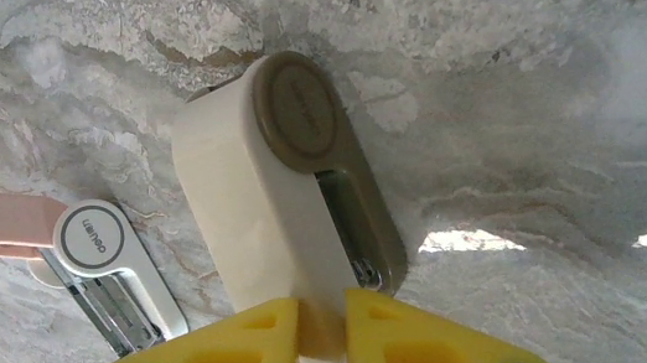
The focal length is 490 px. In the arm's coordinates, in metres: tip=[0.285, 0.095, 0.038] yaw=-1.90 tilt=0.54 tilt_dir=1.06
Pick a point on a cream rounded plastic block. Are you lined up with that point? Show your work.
Cream rounded plastic block: at (249, 195)
Going straight down, the gripper lands at: (323, 315)
Offset right in the picture ≈ -0.013 m
Offset up in the picture ≈ 0.024 m
Picture right, in the arm's axes = (cos(yaw), sin(yaw)) = (cos(-1.90), sin(-1.90)) = (-0.323, -0.946)
Picture up, in the arm's axes = (-sin(yaw), cos(yaw)) = (0.946, -0.323)
Move = offset right · picture right + offset up · picture up = -0.013 · (-0.323, -0.946) + 0.024 · (0.946, -0.323) = (0.027, 0.005) m
Goal = tip + move = (0.285, 0.095) + (0.027, 0.005) = (0.312, 0.100) m
Length of the move = √(0.027² + 0.005²) = 0.027 m
Lined up (within 0.02 m)? 0.027 ≥ 0.02, so no
